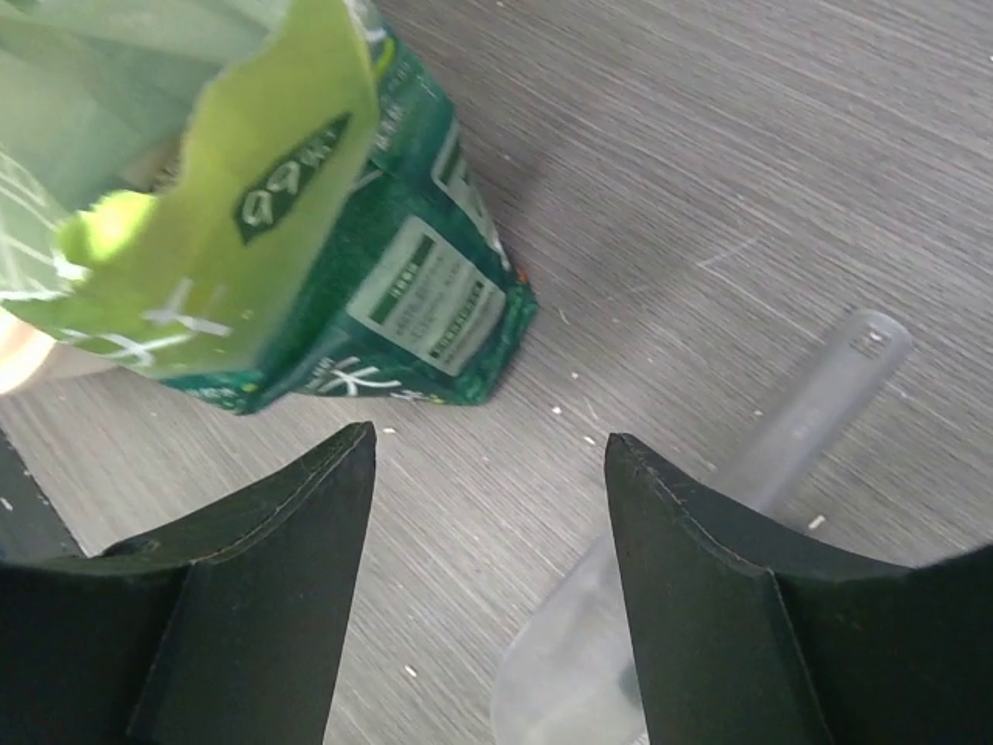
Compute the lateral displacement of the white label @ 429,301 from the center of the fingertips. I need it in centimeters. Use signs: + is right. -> -2.5
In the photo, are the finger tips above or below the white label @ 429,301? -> below
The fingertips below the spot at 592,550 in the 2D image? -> no
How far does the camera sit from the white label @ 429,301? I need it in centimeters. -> 24.1
